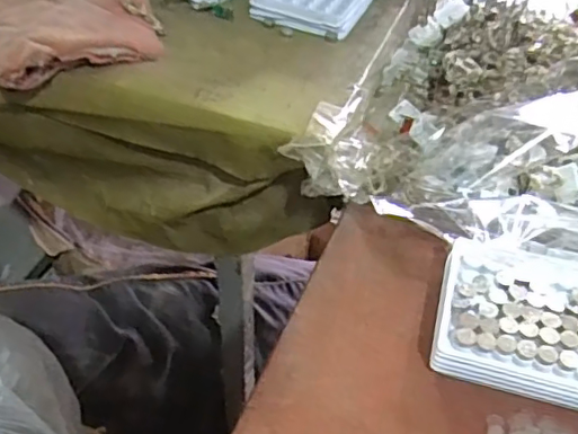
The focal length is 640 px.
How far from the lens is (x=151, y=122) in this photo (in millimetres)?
505

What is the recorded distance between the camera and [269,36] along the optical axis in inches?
22.85

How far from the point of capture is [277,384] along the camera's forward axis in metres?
0.36

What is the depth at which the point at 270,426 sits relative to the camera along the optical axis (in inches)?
13.64

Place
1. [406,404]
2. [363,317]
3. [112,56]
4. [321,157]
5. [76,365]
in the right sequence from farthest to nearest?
[76,365] > [112,56] > [321,157] > [363,317] > [406,404]

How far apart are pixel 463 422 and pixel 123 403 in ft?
1.82

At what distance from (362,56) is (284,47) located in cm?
6.8

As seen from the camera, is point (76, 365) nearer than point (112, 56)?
No

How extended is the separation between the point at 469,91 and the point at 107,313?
52.4 centimetres

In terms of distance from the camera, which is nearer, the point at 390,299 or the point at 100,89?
the point at 390,299

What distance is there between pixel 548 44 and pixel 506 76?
0.177 ft

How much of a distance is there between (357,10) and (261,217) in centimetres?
21.4

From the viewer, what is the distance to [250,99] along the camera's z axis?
0.51m

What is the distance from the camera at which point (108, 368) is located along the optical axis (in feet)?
2.60

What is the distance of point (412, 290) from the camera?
425mm

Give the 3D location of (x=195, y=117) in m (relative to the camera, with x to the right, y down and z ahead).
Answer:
(-0.071, -0.074, 0.488)

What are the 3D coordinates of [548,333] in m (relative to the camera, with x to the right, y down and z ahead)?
(0.150, 0.067, 0.366)

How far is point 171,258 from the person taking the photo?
1151 mm

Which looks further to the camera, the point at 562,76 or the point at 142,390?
the point at 142,390

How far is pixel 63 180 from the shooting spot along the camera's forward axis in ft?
2.06

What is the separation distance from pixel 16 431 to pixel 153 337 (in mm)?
440

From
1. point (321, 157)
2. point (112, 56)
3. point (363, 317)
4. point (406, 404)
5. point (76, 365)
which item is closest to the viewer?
point (406, 404)

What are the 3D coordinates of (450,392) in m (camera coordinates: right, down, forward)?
(0.094, 0.103, 0.367)
